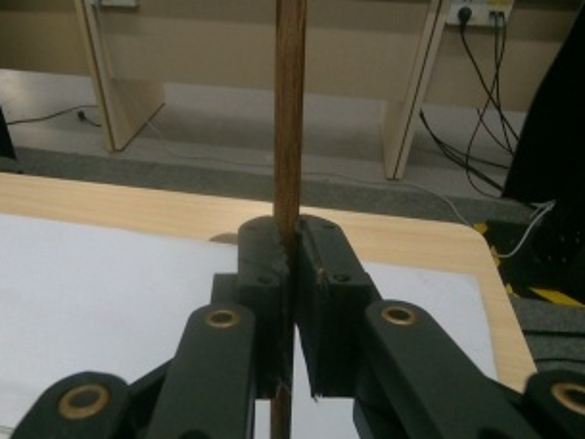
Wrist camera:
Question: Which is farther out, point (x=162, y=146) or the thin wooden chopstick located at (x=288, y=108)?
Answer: Point (x=162, y=146), by depth.

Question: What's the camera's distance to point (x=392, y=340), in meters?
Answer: About 0.065m.

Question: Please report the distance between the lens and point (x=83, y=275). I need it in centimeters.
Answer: Roughly 33.4cm from the viewpoint.

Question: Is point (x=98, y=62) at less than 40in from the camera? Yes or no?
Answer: No

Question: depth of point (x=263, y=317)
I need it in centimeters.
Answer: The camera is 7.4cm from point (x=263, y=317).

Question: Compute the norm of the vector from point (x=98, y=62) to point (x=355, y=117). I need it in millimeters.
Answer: Around 1283mm.

